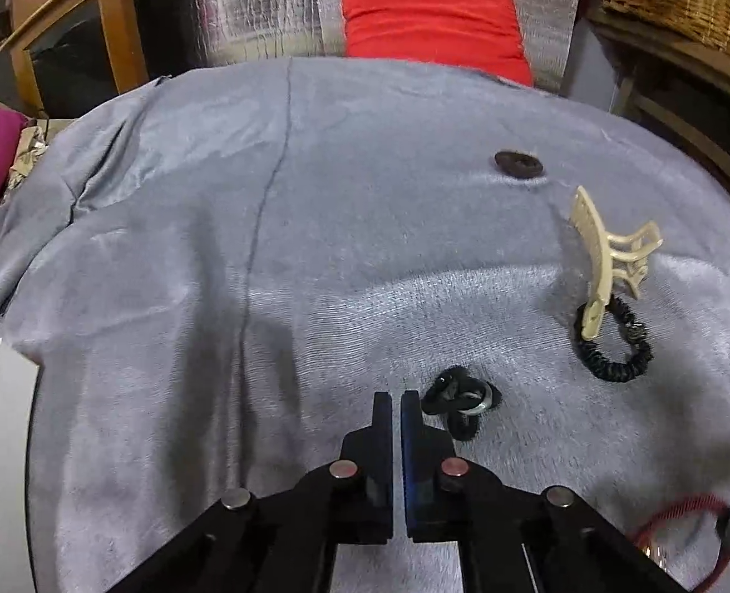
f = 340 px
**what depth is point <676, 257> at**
19.2 cm

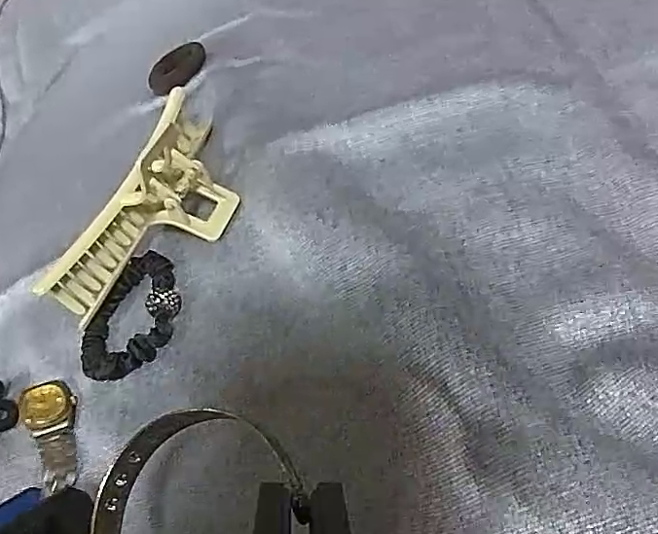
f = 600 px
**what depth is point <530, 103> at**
22.6 cm

